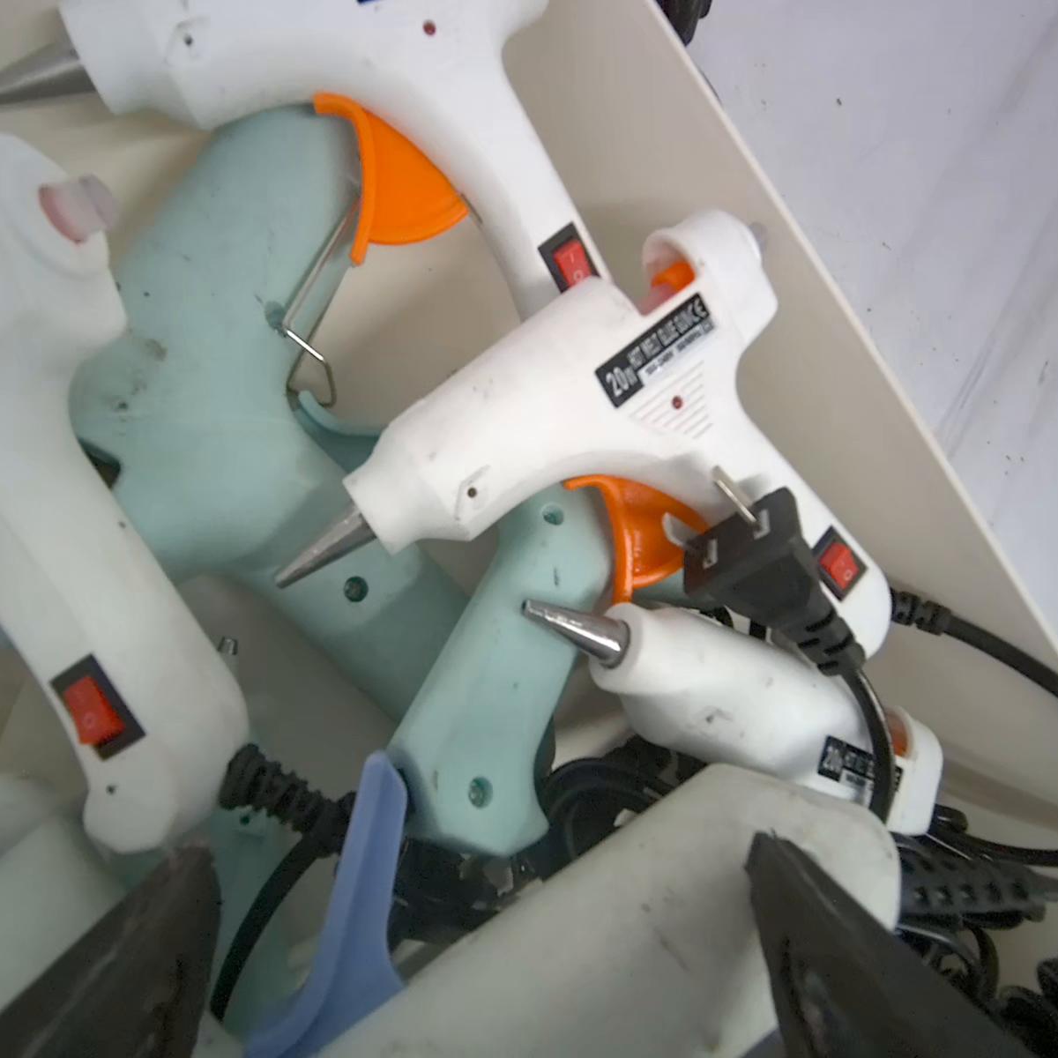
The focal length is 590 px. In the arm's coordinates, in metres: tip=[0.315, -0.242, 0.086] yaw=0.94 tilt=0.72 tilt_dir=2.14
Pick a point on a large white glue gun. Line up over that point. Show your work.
Large white glue gun: at (198, 60)
Going straight down, the gripper lands at: (443, 844)
Offset right in the picture ≈ -0.050 m
Offset up in the picture ≈ 0.135 m
Picture right, in the arm's axes = (cos(yaw), sin(yaw)) = (cos(0.94), sin(0.94)) = (0.590, 0.808)
Picture up, in the arm's axes = (-sin(yaw), cos(yaw)) = (-0.808, 0.590)
Move = offset right × picture right + offset up × picture up = -0.050 × (0.590, 0.808) + 0.135 × (-0.808, 0.590) = (-0.139, 0.039) m
New position = tip + move = (0.315, -0.242) + (-0.139, 0.039) = (0.176, -0.203) m
Length of the move = √((-0.139)² + 0.039²) = 0.144 m
Lined up to begin with (within 0.02 m)? 0.144 ≥ 0.02, so no
